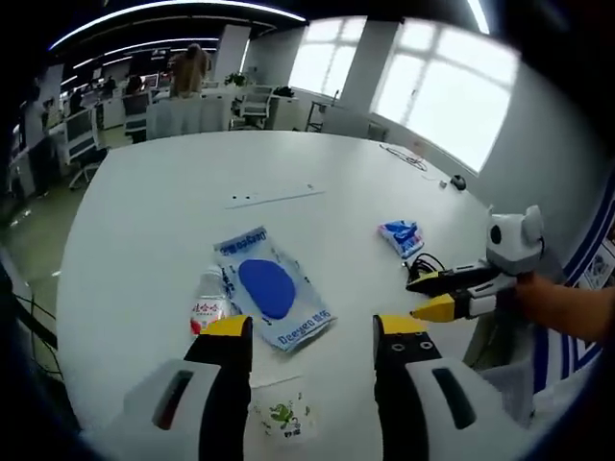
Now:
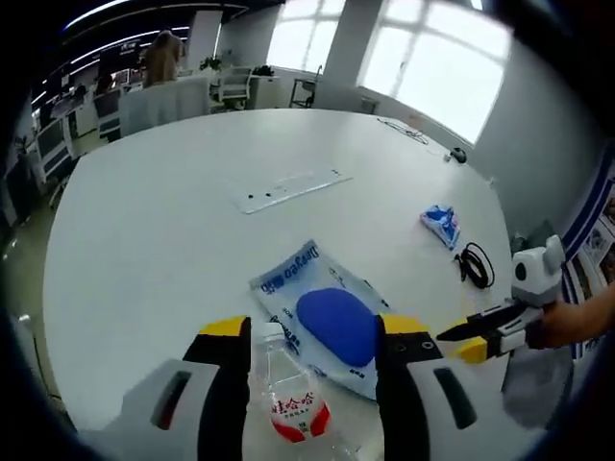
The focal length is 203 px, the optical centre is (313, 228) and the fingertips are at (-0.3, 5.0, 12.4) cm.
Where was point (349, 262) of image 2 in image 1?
[292, 250]
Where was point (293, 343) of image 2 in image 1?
[229, 288]
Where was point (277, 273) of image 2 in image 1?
[232, 243]
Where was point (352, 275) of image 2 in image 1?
[288, 256]
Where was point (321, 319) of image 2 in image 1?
[253, 278]
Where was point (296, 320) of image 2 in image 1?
[237, 275]
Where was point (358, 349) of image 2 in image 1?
[274, 304]
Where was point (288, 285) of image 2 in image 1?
[239, 253]
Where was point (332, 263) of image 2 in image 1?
[274, 246]
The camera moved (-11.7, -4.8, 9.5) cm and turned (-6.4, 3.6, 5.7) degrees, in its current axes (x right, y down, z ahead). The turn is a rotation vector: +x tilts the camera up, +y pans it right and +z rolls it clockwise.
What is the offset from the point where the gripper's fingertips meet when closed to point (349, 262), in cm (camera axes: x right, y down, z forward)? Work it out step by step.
In image 1: (292, 250)
Lens distortion: small
Without the rotation = (292, 250) rotated by (6.4, -3.6, -5.7) degrees = (280, 230)
Parallax in x = 280 - 349 = -69 px
Pixels from centre = 280 - 313 = -33 px
Depth = (focal length · move right - pixels from centre · move ahead) / parallax = (203 · (-11.7) - (-33) · 9.5) / (-69) = (-2375.1 - (-313.5)) / (-69) = -2061.6 / (-69) = 29.9 cm
Right of the camera ≈ 5.5 cm
Down from the camera ≈ 5.1 cm
Offset = (right, down, depth) - fingertips = (5.5, 5.1, 29.9) - (-0.3, 5.0, 12.4) = (5.8, 0.1, 17.5) cm
Between the fingers? no
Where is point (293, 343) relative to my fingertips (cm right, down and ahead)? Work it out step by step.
In image 1: (229, 288)
Lens distortion: too large to triangulate
Depth by eye ≈ 19.0 cm
Right of the camera ≈ -2.1 cm
Down from the camera ≈ 12.2 cm
Offset = (right, down, depth) - fingertips = (-2.1, 12.2, 19.0) - (-0.3, 5.0, 12.4) = (-1.8, 7.2, 6.6) cm
Between the fingers? no
